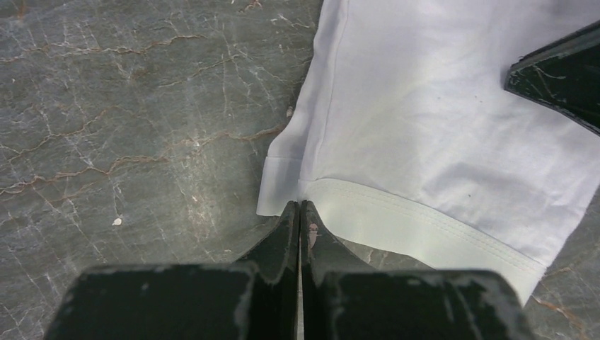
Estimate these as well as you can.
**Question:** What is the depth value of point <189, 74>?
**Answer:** Approximately 15.4cm

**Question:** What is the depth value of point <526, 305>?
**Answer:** Approximately 19.5cm

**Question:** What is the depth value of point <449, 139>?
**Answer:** Approximately 16.3cm

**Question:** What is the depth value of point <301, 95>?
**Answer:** Approximately 15.9cm

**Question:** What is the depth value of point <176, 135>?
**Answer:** Approximately 15.6cm

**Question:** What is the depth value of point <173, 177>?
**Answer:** Approximately 15.9cm

